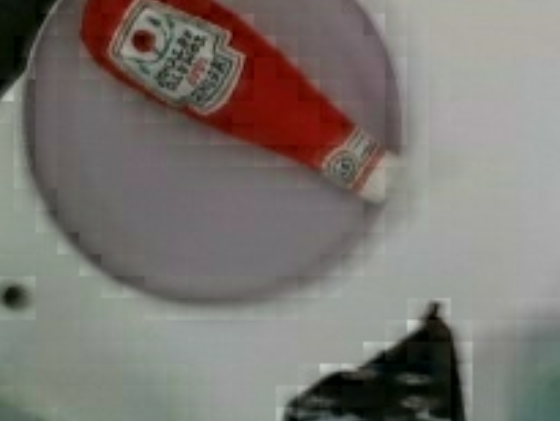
Determine the distance from the point at (331, 17) to the point at (148, 315). In centimeters, please. Reply in plain English. Answer: Straight line: 23 cm.
How far away from the viewer does the point at (299, 25) sit? In centimeters, please. Reply in plain English. Answer: Somewhere near 56 cm.
Checking: how far is the point at (299, 25) from the point at (452, 192)? In centimeters, please. Reply in plain English. Answer: roughly 15 cm
Now find how far the point at (280, 187) is from the point at (277, 375). In centimeters, please. Reply in plain English. Answer: roughly 13 cm
From where this photo was taken, how far away is the point at (490, 184)? In centimeters, please. Reply in plain English. Answer: Maybe 55 cm.
